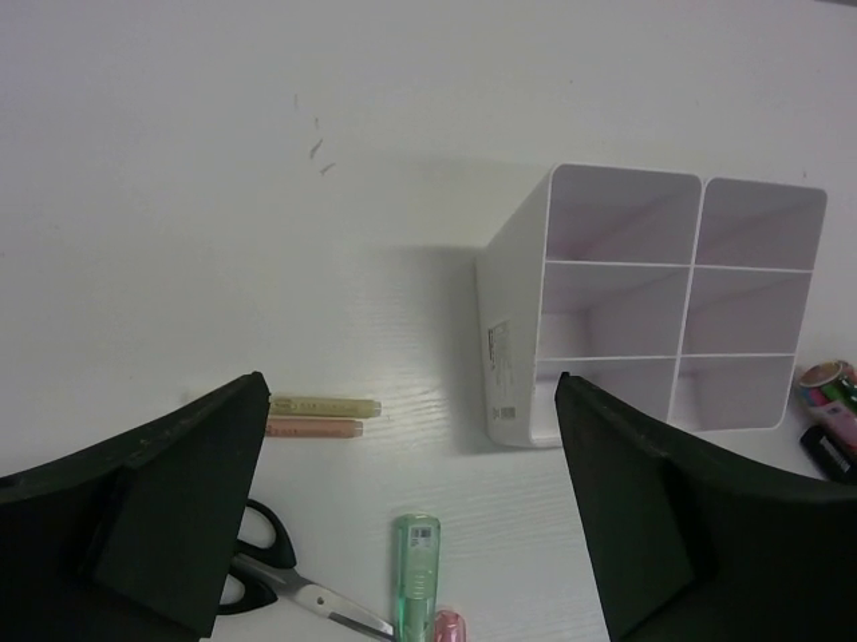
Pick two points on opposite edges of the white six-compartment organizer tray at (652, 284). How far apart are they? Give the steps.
Actual size ≈ 21.3 cm
Edges: (479, 300), (800, 324)
Size in pixels = √((800 − 479)² + (324 − 300)²) = 322 px
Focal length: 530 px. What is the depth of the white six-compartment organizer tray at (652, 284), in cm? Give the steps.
Distance from the camera = focal length × actual size ÷ size in pixels = 530 × 21.3 ÷ 322 = 35.1 cm
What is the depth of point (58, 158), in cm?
33.3
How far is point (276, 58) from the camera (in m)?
0.389
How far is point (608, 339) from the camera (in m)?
0.380
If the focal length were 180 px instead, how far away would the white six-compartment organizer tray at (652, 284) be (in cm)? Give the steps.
Distance from the camera = focal length × actual size ÷ size in pixels = 180 × 21.3 ÷ 322 = 11.9 cm
